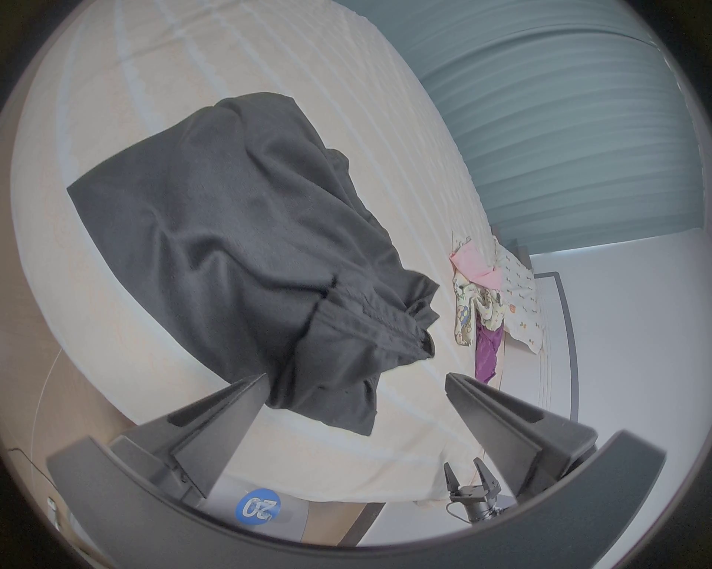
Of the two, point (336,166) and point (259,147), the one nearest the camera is point (259,147).
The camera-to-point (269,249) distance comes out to 11.8 cm.
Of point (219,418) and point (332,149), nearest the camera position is point (219,418).
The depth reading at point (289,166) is 12.5 cm.
